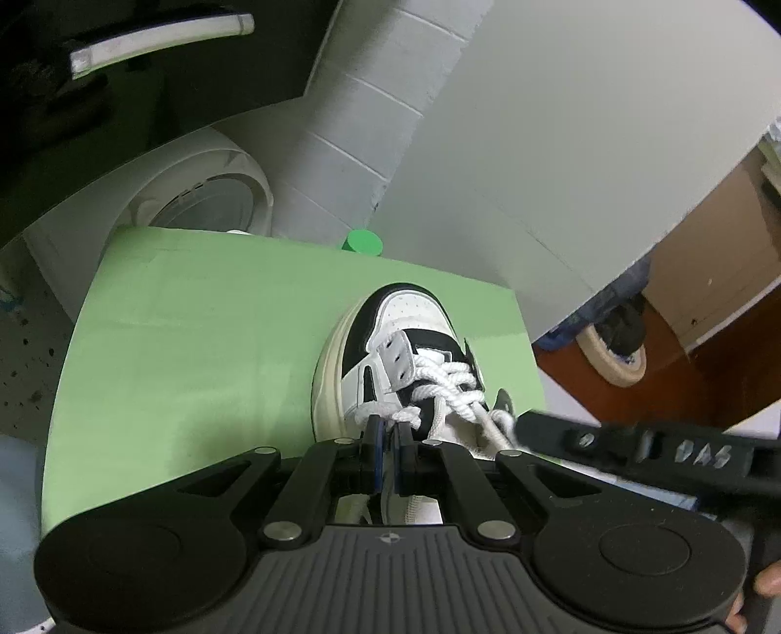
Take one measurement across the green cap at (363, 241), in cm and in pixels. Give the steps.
Actual size ≈ 4.7 cm
Edge pixels: (346, 238), (382, 245)
Size in the image = √((382 − 346)² + (245 − 238)²) = 37 px
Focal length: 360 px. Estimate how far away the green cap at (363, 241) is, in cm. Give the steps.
Distance from the camera = focal length × actual size ÷ size in the image = 360 × 4.7 ÷ 37 = 45.7 cm
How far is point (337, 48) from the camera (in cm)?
32.0
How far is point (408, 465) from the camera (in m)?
0.102
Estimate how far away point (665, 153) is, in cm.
24.0
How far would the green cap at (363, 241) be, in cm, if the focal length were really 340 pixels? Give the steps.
Distance from the camera = focal length × actual size ÷ size in the image = 340 × 4.7 ÷ 37 = 43.2 cm
